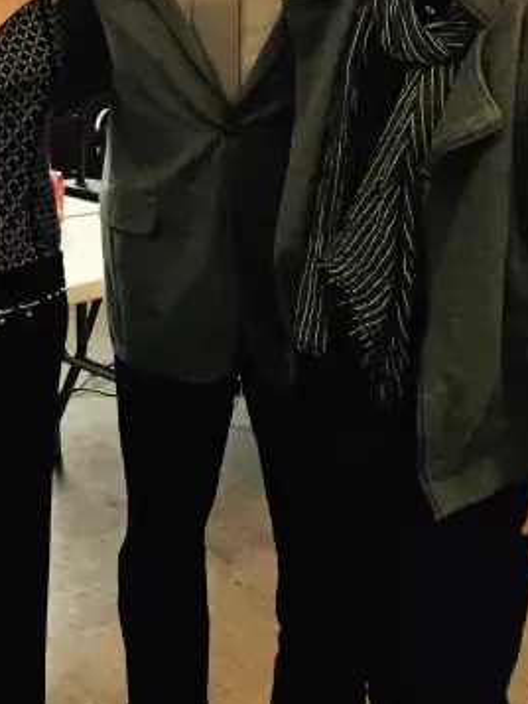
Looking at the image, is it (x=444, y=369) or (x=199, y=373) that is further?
(x=199, y=373)

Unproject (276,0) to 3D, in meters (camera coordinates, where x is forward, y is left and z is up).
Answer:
(1.57, -0.02, 0.42)

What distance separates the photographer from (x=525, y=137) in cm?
125

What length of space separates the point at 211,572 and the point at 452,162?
1.70 m

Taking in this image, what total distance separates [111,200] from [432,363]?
562mm

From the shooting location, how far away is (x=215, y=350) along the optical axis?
169 cm

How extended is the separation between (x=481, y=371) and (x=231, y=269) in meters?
0.44

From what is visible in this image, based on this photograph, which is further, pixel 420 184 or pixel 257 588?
pixel 257 588

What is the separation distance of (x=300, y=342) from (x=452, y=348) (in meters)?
0.20

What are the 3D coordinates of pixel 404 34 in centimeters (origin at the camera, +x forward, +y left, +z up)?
(130, -14, 32)

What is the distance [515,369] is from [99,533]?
1.76 m

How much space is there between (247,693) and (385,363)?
119 cm

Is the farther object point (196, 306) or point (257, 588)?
point (257, 588)

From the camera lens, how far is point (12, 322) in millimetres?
1613

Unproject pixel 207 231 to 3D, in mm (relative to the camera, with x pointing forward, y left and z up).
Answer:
(1618, 69, 148)

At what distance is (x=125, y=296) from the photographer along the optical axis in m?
1.71

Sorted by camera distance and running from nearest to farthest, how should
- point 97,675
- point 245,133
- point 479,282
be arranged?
point 479,282 → point 245,133 → point 97,675

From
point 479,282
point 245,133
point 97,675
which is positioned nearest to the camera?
point 479,282

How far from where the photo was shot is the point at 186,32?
155 cm

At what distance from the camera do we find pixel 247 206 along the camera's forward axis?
5.26 ft

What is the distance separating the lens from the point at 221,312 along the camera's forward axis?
1.66 m

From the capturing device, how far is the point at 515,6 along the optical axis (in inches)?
48.3

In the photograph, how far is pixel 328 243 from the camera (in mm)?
1394
